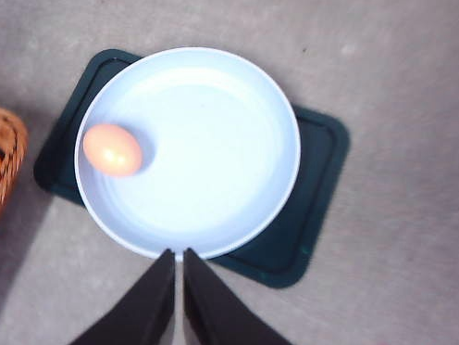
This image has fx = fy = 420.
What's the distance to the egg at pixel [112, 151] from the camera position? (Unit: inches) Maybe 14.2 inches.
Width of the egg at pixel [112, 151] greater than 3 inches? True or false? false
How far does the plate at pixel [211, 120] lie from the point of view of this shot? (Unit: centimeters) 39.4 centimeters or so.
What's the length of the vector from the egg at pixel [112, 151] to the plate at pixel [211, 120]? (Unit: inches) approx 3.9 inches
